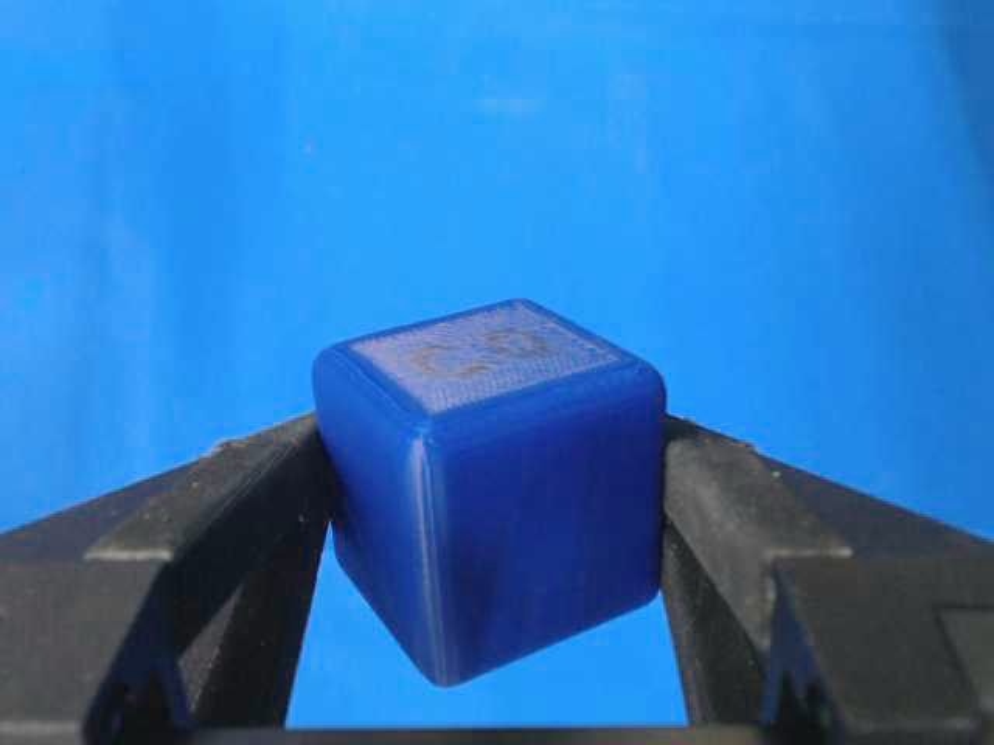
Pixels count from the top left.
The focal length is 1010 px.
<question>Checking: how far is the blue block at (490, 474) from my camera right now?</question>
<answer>roughly 11.8 centimeters</answer>
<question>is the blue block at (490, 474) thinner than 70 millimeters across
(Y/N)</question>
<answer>Y</answer>
